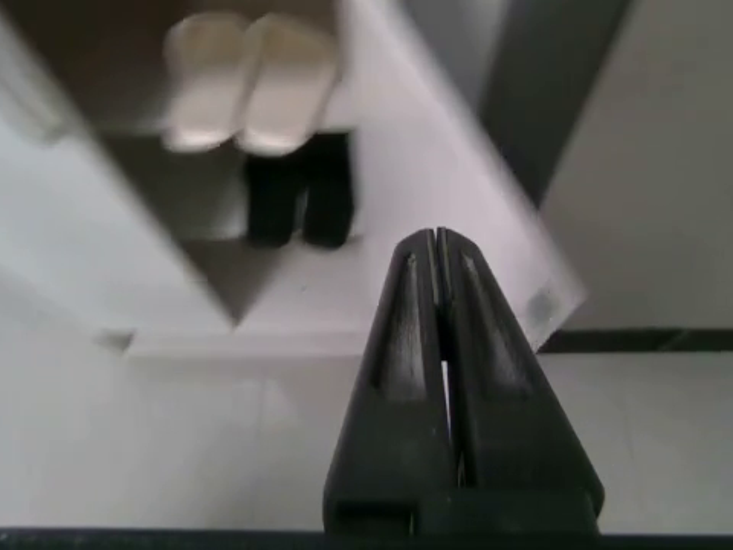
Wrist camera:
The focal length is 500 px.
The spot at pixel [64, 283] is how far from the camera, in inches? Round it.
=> Looks like 31in.
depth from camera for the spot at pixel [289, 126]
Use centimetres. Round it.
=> The camera is 52cm from the spot at pixel [289, 126].
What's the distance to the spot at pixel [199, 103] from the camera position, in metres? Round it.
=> Close to 0.54m.
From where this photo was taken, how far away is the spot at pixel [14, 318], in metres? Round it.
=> Maybe 1.10m.
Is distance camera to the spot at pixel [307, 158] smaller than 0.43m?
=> No
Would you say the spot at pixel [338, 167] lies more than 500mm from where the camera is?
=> Yes
